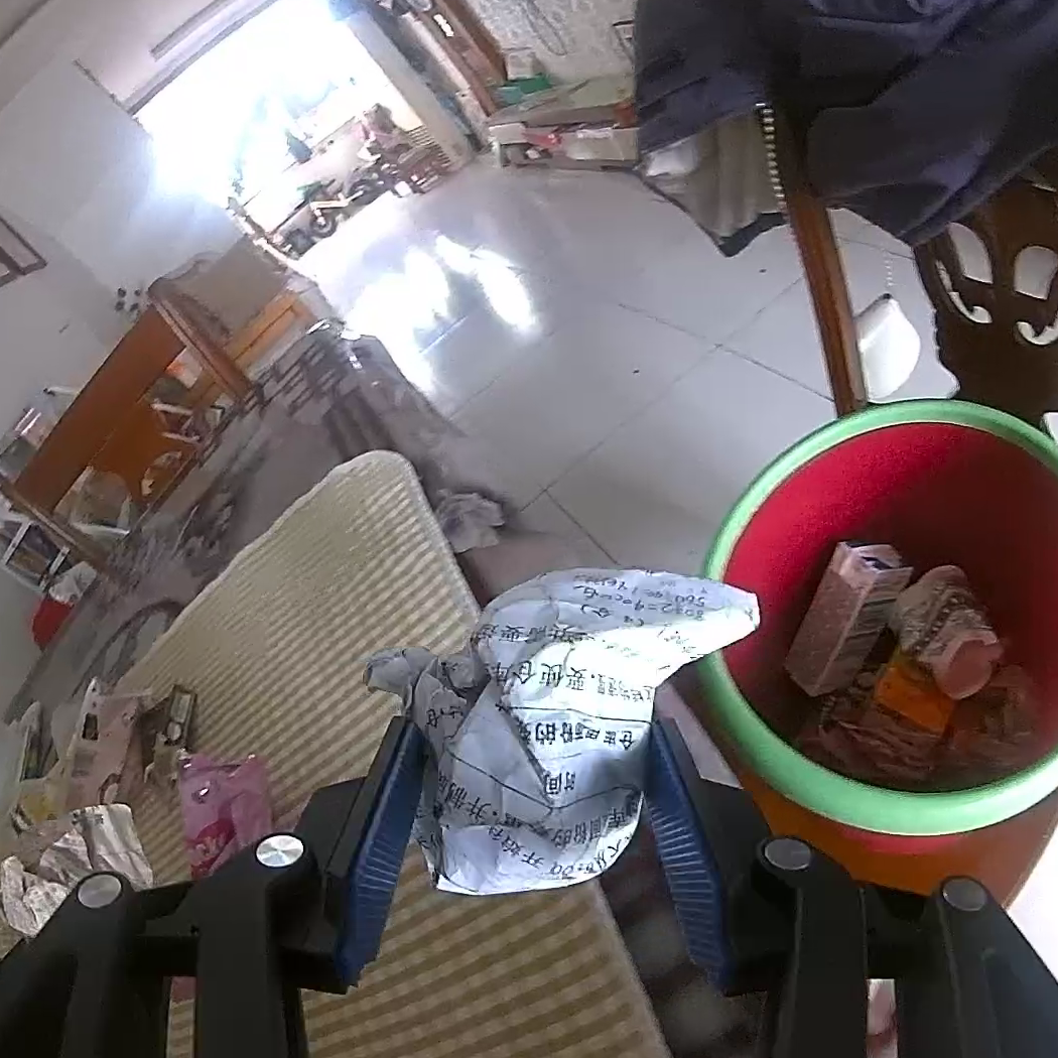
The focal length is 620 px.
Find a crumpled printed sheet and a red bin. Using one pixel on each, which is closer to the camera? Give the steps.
Crumpled printed sheet: at (558, 721), depth ≈ 10.8 cm
Red bin: at (916, 807), depth ≈ 20.3 cm
Comparison: 10.8 < 20.3
Answer: crumpled printed sheet
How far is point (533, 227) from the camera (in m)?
2.52
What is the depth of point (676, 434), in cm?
136.3
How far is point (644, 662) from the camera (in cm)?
11.1
